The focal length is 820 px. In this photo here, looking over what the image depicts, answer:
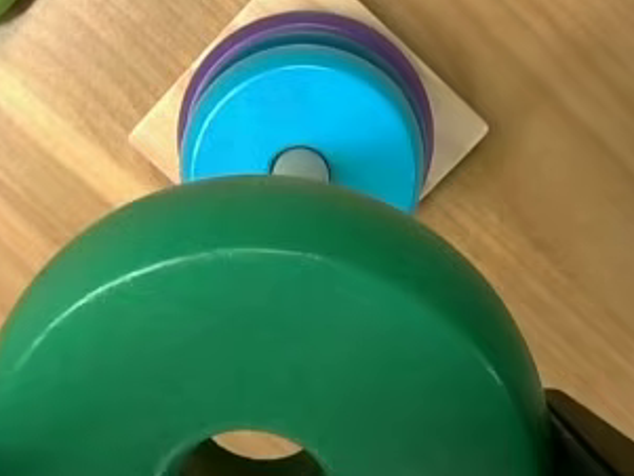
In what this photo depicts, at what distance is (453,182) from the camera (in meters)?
0.288

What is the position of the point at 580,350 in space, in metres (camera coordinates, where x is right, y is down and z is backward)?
(0.094, 0.040, -0.308)

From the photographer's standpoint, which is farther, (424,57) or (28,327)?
(424,57)

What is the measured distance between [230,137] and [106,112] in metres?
0.094

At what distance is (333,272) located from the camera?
7.9cm

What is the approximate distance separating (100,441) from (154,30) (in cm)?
21.1

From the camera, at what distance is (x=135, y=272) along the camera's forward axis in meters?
0.078

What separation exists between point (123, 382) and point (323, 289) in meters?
0.022

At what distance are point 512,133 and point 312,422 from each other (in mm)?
216

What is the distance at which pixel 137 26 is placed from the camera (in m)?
0.270

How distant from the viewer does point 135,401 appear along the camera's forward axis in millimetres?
83

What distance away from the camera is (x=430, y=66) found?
275 millimetres

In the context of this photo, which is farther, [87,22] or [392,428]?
[87,22]

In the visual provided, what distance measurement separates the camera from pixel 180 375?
82 mm

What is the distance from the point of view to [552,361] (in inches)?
12.18

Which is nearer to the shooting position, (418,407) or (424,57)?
(418,407)

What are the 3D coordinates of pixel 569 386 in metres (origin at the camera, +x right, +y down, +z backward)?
(0.091, 0.053, -0.313)
